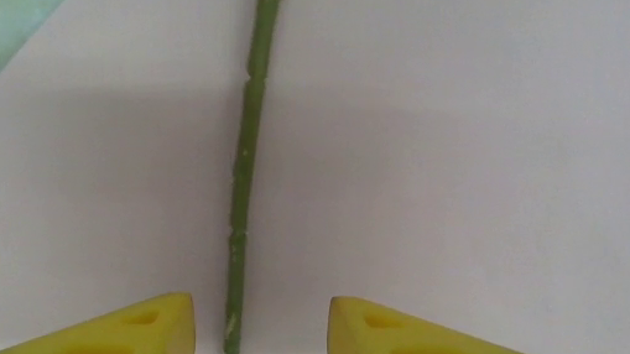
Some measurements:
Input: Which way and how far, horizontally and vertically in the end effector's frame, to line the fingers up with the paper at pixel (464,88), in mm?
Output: Right: 43mm / up: 37mm.
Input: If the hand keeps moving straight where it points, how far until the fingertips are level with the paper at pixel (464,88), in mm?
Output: 28mm.
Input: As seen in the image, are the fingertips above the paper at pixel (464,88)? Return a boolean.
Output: False.
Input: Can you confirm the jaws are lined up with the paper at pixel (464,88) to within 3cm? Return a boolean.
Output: False
